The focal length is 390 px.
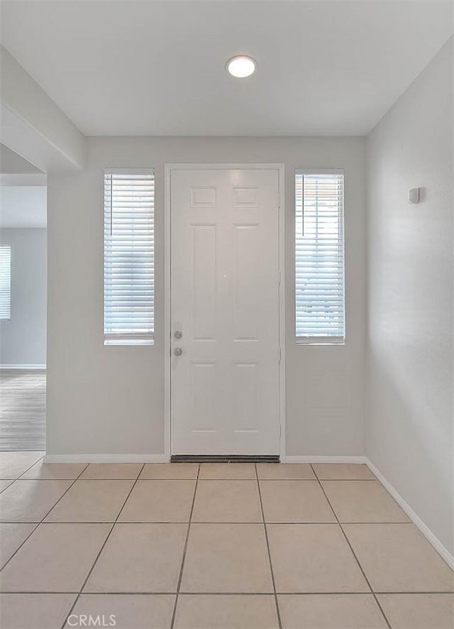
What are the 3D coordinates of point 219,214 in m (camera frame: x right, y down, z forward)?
(-0.06, -0.82, 3.15)

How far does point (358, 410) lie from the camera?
3.17m

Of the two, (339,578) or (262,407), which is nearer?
(339,578)

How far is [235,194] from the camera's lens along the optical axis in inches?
124

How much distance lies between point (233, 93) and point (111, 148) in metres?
1.21

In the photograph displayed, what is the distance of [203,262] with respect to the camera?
124 inches

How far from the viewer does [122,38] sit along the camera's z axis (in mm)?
1943

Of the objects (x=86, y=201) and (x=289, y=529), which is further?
(x=86, y=201)

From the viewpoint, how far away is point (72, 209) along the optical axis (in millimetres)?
3152

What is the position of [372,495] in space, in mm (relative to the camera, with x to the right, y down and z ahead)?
(998, 1236, 2648)

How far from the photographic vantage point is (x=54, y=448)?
125 inches

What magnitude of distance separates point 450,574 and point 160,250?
8.97ft

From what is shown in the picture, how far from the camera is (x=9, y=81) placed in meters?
2.06

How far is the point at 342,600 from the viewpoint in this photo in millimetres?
1725

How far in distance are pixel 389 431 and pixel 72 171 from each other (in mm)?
3105

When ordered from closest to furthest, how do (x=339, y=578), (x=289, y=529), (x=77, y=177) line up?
(x=339, y=578) → (x=289, y=529) → (x=77, y=177)

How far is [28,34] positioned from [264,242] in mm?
1962

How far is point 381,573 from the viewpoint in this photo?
190cm

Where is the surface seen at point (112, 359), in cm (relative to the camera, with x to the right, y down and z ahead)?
(-94, 37, 318)

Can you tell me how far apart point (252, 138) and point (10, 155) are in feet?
7.28

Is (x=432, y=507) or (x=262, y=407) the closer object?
(x=432, y=507)

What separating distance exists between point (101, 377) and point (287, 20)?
8.78ft

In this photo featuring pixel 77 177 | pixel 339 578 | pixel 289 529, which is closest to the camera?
pixel 339 578
